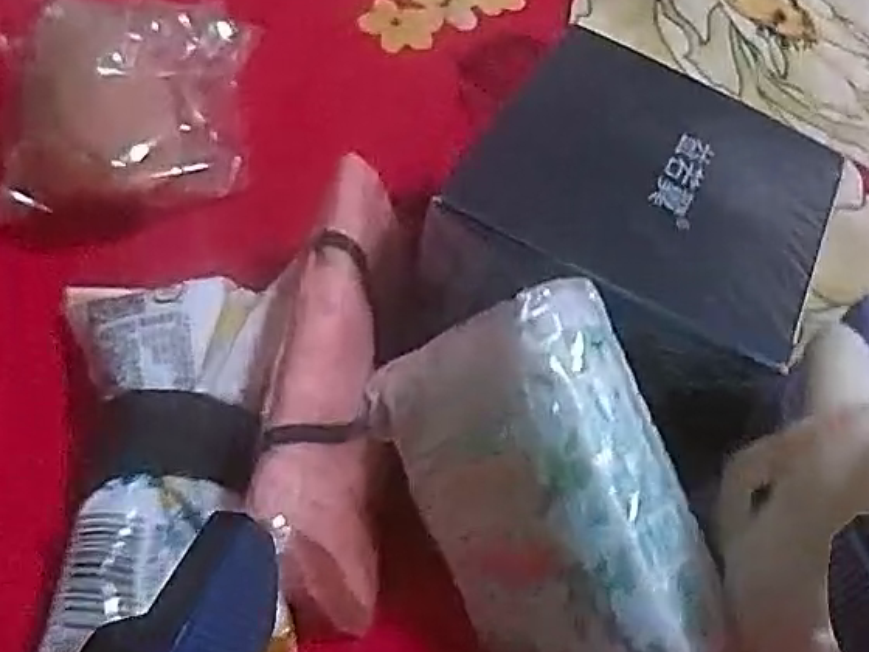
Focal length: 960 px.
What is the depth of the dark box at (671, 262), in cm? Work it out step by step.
Actual size: about 7.3 cm
Edges: (479, 138), (793, 341)
Apparent size = sqrt((793 - 479)^2 + (341 - 138)^2) = 374 px
Distance from the camera = focal length * actual size / apparent size = 960 * 7.3 / 374 = 18.7 cm
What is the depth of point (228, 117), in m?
0.229
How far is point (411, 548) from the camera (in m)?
0.194
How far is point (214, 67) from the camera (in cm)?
21.9
